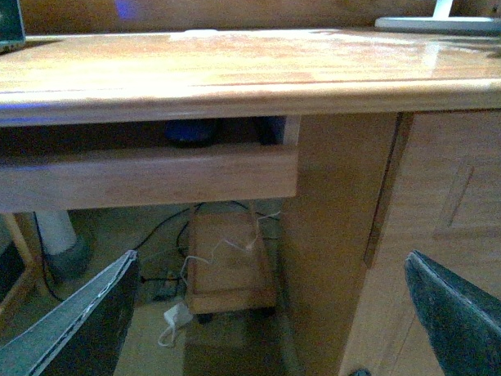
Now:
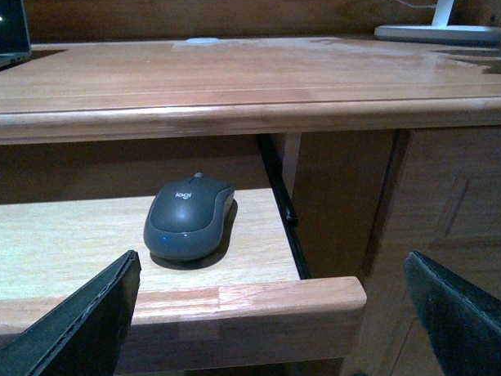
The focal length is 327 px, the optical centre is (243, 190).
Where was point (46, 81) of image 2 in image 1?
[39, 66]
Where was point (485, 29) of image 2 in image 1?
[487, 19]
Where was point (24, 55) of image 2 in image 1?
[18, 43]
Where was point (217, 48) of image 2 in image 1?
[216, 38]
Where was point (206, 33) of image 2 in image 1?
[204, 26]
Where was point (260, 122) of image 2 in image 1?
[258, 102]
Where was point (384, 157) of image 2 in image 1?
[386, 143]
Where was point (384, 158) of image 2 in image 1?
[386, 144]
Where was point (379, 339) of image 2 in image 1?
[381, 333]
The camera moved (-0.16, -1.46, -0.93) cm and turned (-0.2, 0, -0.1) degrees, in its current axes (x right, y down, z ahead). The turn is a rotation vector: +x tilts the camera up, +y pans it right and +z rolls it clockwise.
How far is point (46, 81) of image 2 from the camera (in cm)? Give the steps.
Same point in image 1: (39, 66)
Lens distortion: small
With the camera's turn undone = (39, 66) rotated by (0.2, 0, 0.1) degrees = (39, 64)
Disparity in y = 64 − 81 = -17 px
Pixels from centre = 64 − 190 = -126 px
Depth = (focal length × move down − pixels from centre × move ahead) / disparity = (327 × (-1.46) − (-126) × (-0.93)) / (-17) = (-477.42 − 117.18) / (-17) = -594.6 / (-17) = 35.0 cm
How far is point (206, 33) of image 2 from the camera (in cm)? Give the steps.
Same point in image 1: (204, 26)
Lens distortion: small
With the camera's turn undone = (204, 26) rotated by (0.2, 0, 0.1) degrees = (204, 25)
Disparity in y = 25 − 33 = -8 px, too small to triangulate
Estimated depth ≈ 68.7 cm
